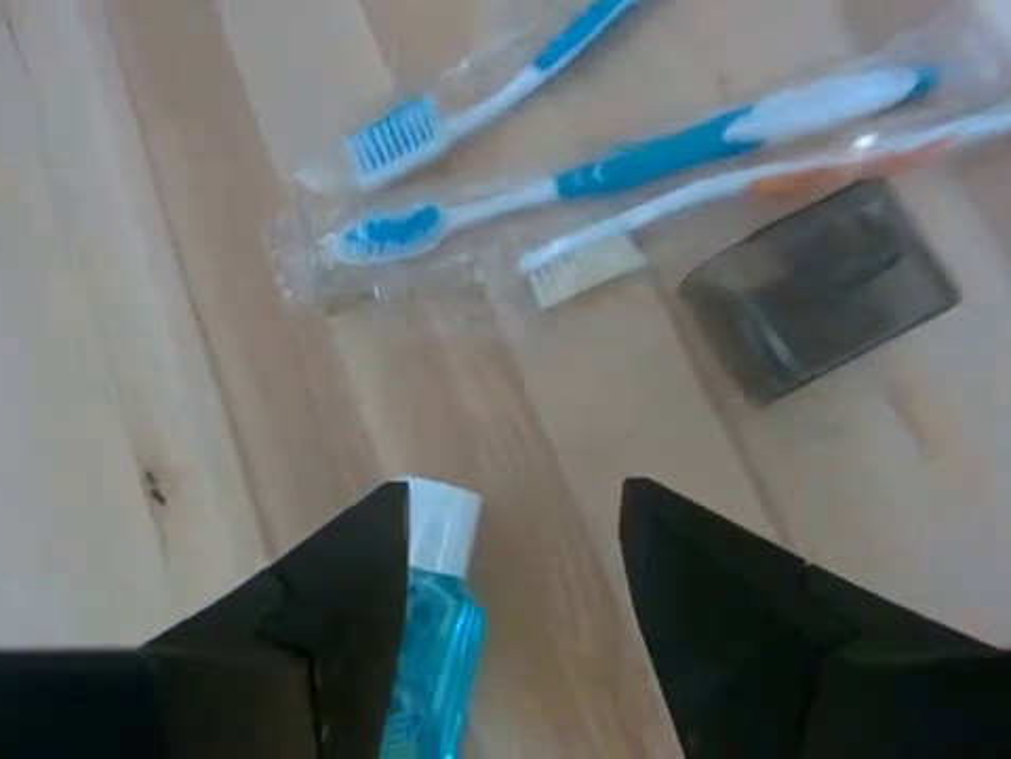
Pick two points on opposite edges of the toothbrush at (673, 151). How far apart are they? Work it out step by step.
Physical size ≈ 18.2 cm
Opposite edges: (335, 253), (936, 72)
Apparent size = √((936 − 335)² + (253 − 72)²) = 628 px
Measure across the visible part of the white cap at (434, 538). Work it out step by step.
Physical size ≈ 2.2 cm
Opposite edges: (428, 570), (446, 483)
Apparent size = √((446 − 428)² + (570 − 483)²) = 89 px
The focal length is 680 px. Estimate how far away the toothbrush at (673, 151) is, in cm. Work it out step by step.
Depth = focal length × physical size / apparent size = 680 × 18.2 / 628 = 19.7 cm
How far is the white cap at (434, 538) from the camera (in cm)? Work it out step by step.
Depth = focal length × physical size / apparent size = 680 × 2.2 / 89 = 16.8 cm
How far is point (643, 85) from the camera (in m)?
0.21
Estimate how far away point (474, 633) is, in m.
0.16
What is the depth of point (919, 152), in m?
0.20
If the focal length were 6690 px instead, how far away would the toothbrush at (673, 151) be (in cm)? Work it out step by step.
Depth = focal length × physical size / apparent size = 6690 × 18.2 / 628 = 193.9 cm
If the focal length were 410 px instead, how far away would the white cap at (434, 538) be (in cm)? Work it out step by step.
Depth = focal length × physical size / apparent size = 410 × 2.2 / 89 = 10.1 cm
